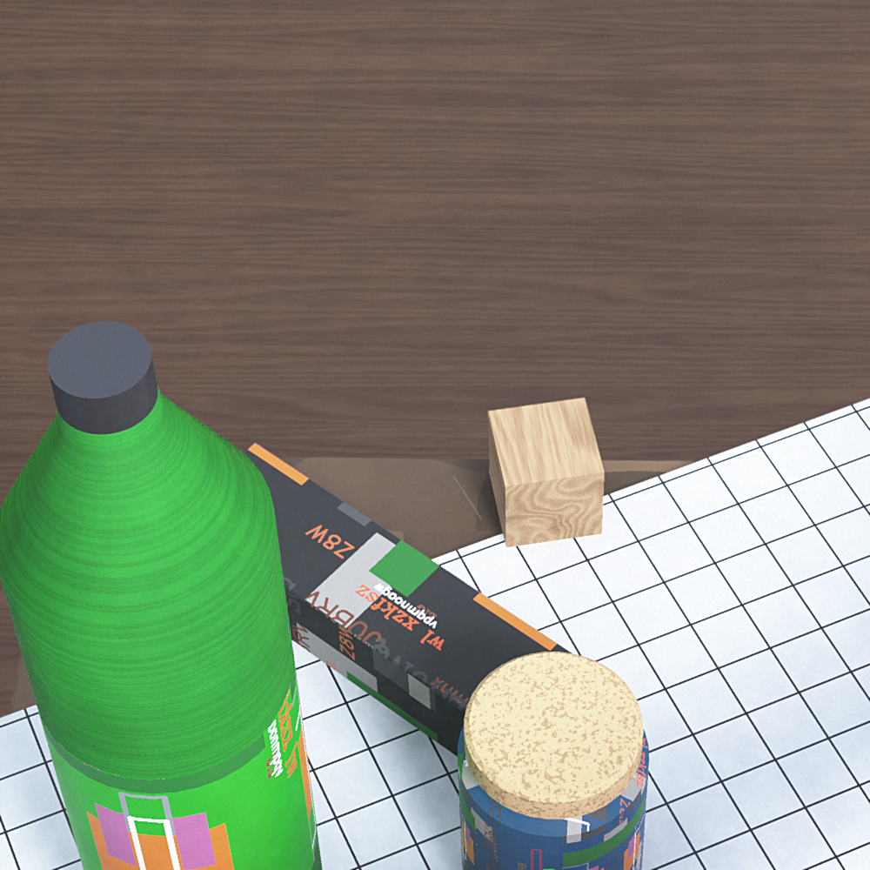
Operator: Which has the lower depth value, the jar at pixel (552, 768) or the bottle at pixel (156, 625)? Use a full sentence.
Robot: Of the bottle at pixel (156, 625) and the jar at pixel (552, 768), the one nearer the lens is the bottle.
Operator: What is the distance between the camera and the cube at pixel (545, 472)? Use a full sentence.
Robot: From the viewpoint of this photo, the cube at pixel (545, 472) is 99.8 centimeters away.
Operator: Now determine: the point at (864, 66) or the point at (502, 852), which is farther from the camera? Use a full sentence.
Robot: As for the point at (864, 66) and the point at (502, 852), the farther away is the point at (864, 66).
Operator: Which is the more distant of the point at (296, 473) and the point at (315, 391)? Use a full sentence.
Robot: Between the point at (296, 473) and the point at (315, 391), the greater distance from the camera belongs to the point at (315, 391).
